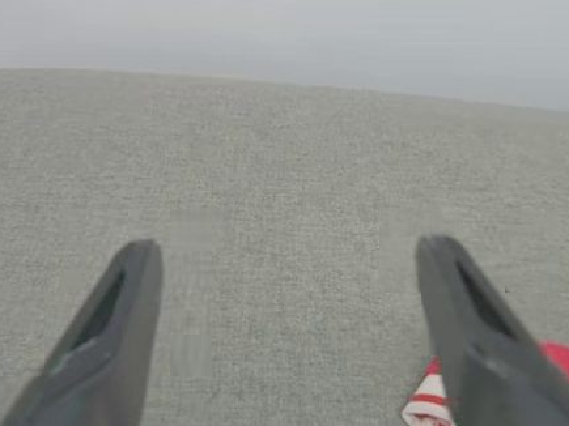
Q: Estimate depth: the spot at pixel <289, 371>.
A: 25.1cm
Q: I'd like the distance from the camera to the spot at pixel <328, 119>.
A: 36.6cm
Q: At what distance from the camera does the spot at pixel <317, 348> appear?
A: 25.9cm
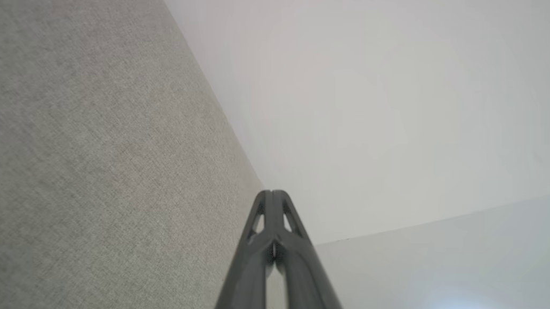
Q: Estimate depth: the spot at pixel <142, 181>.
A: 18.8cm
Q: I'd like the distance from the camera to the spot at pixel <166, 60>.
A: 25.9cm
Q: At what distance from the camera does the spot at pixel <95, 91> appear?
A: 17.3cm
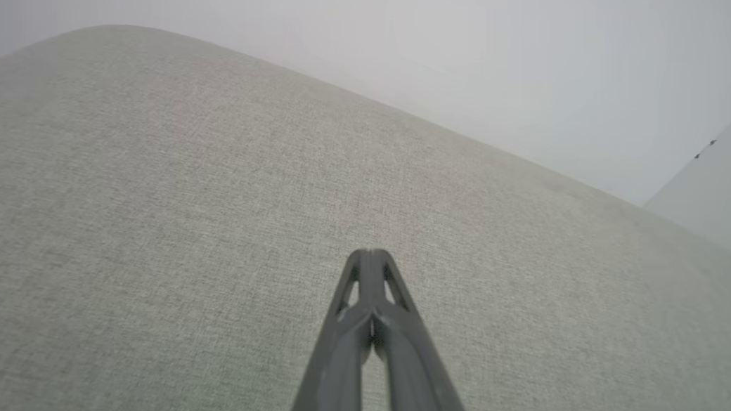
Q: Estimate depth: the spot at pixel <500, 344>.
A: 19.7cm
Q: I'd like the distance from the camera to the spot at pixel <445, 190>.
A: 28.5cm
Q: At what distance from the camera does the spot at pixel <57, 399> appear?
A: 12.3cm
